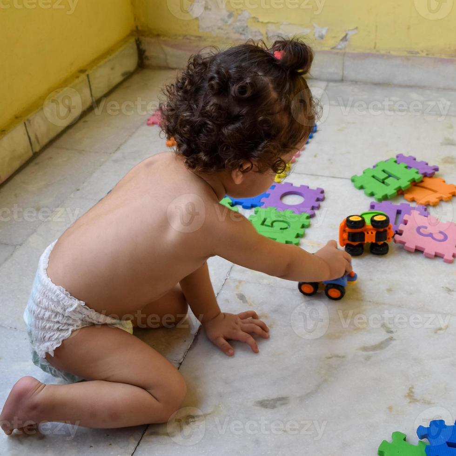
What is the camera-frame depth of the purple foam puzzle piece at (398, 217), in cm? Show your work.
Opposite edges: (369, 209), (429, 214)
Real size parallel to the image plane: about 16.4 cm
Size in the image = sqrt((429 - 369)^2 + (214 - 209)^2) = 60 px
Focal length: about 560 px
Distance = focal length * real size / size in the image = 560 * 16.4 / 60 = 153.1 cm
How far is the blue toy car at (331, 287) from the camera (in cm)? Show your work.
Opposite edges: (299, 291), (357, 278)
Real size parallel to the image plane: about 13.5 cm
Size in the image = sqrt((357 - 299)^2 + (291 - 278)^2) = 59 px
Distance = focal length * real size / size in the image = 560 * 13.5 / 59 = 128.1 cm
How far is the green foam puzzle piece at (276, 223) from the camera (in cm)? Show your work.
Opposite edges: (248, 217), (308, 227)
Real size parallel to the image plane: about 16.2 cm
Size in the image = sqrt((308 - 248)^2 + (227 - 217)^2) = 61 px
Distance = focal length * real size / size in the image = 560 * 16.2 / 61 = 148.7 cm
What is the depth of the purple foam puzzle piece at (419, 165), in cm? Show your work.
Opposite edges: (395, 157), (435, 173)
Real size parallel to the image plane: about 13.1 cm
Size in the image = sqrt((435 - 395)^2 + (173 - 157)^2) = 43 px
Distance = focal length * real size / size in the image = 560 * 13.1 / 43 = 170.6 cm
